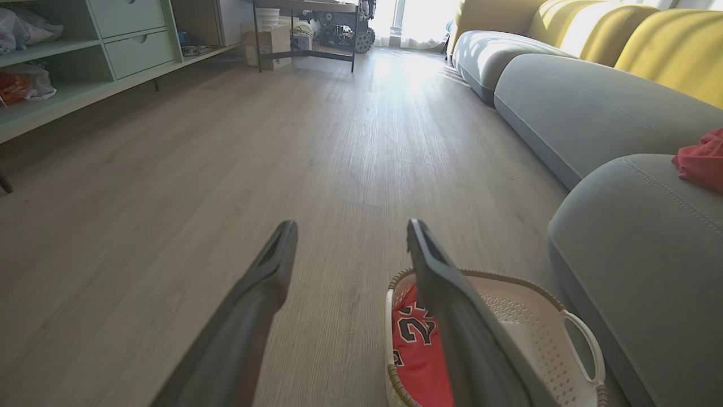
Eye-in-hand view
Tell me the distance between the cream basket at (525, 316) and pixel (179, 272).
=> 726mm
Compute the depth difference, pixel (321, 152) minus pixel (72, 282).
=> 545mm
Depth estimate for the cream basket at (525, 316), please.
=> 495mm
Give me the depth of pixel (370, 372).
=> 484mm
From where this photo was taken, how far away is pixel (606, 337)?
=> 464mm
